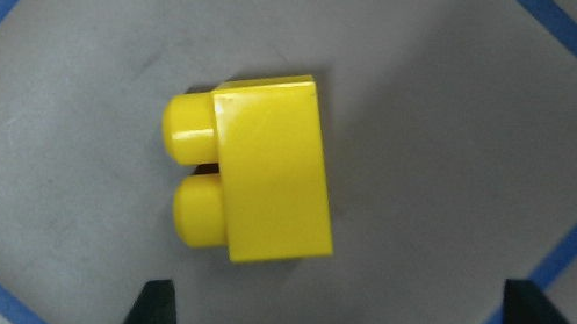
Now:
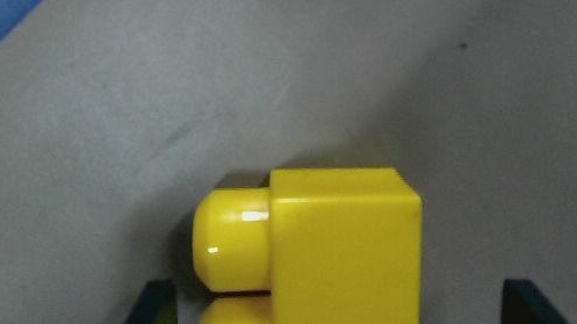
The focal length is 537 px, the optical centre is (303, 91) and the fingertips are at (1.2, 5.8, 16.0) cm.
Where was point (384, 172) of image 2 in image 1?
[302, 76]
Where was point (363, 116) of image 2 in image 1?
[285, 38]
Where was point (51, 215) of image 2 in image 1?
[66, 127]
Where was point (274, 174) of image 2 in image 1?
[221, 84]
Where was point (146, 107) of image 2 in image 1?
[126, 42]
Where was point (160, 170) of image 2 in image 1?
[140, 88]
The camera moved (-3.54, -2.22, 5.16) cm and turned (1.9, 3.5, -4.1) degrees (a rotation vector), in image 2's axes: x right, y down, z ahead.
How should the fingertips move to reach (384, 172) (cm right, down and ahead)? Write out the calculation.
Same point in image 1: (302, 76)
Lens distortion: small
Corrected for the turn = (302, 76) rotated by (-1.9, -3.5, 4.1) degrees = (270, 93)
Parallax in x = 270 - 384 = -114 px
Pixels from centre = 270 - 303 = -33 px
Depth = (focal length × move right - pixels from centre × move ahead) / parallax = (537 × (-3.54) - (-33) × 5.16) / (-114) = (-1900.98 - (-170.28)) / (-114) = -1730.7 / (-114) = 15.2 cm
Right of the camera = (x - centre x) × depth / focal length = (384 - 303) × 15.2 / 537 = 2.3 cm
Down from the camera = (y - centre y) × depth / focal length = (172 - 91) × 15.2 / 537 = 2.3 cm
From the fingertips = (right, down, depth) - fingertips = (2.3, 2.3, 15.2) - (1.2, 5.8, 16.0) = (1.1, -3.5, -0.8) cm
Between the fingers? no
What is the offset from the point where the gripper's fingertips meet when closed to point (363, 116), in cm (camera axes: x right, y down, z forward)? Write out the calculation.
Same point in image 1: (285, 38)
Lens distortion: small
Corrected for the turn = (285, 38) rotated by (-1.9, -3.5, 4.1) degrees = (255, 53)
Parallax in x = 255 - 363 = -108 px
Pixels from centre = 255 - 303 = -48 px
Depth = (focal length × move right - pixels from centre × move ahead) / parallax = (537 × (-3.54) - (-48) × 5.16) / (-108) = (-1900.98 - (-247.68)) / (-108) = -1653.3 / (-108) = 15.3 cm
Right of the camera = (x - centre x) × depth / focal length = (363 - 303) × 15.3 / 537 = 1.7 cm
Down from the camera = (y - centre y) × depth / focal length = (116 - 91) × 15.3 / 537 = 0.7 cm
From the fingertips = (right, down, depth) - fingertips = (1.7, 0.7, 15.3) - (1.2, 5.8, 16.0) = (0.5, -5.1, -0.7) cm
Between the fingers? no
